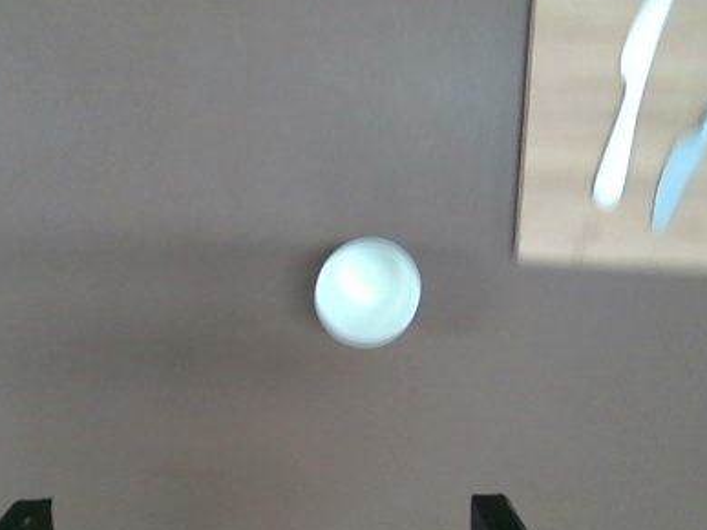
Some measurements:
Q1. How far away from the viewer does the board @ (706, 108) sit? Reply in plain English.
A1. The depth is 571 millimeters.

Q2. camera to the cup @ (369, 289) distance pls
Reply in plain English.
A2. I'd estimate 563 millimeters.

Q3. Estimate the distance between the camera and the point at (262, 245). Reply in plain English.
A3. It's 607 millimeters away.

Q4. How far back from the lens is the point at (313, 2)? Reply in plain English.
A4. The depth is 574 millimeters.

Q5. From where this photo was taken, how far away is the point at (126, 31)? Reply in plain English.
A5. Looks like 581 millimeters.

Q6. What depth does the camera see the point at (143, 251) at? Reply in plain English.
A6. Its depth is about 609 millimeters.

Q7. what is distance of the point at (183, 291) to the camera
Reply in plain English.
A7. Roughly 614 millimeters from the viewpoint.

